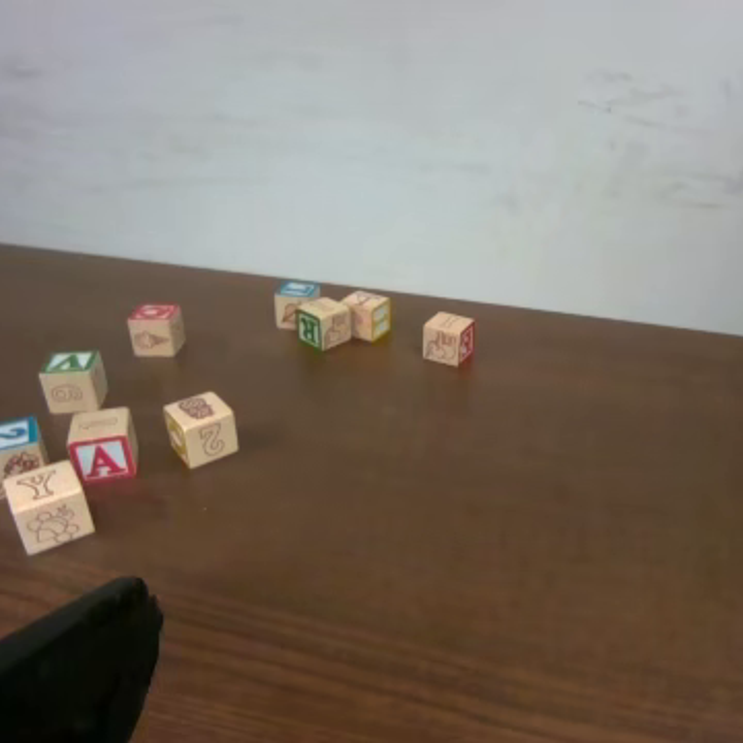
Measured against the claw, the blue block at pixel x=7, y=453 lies left.
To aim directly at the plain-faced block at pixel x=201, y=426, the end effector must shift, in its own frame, down.
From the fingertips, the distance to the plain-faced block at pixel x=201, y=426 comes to 33.0 centimetres.
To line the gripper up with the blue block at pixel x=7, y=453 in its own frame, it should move 24.7 centimetres left and 11.4 centimetres down.
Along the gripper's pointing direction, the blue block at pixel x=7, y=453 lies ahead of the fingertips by 22.7 centimetres.
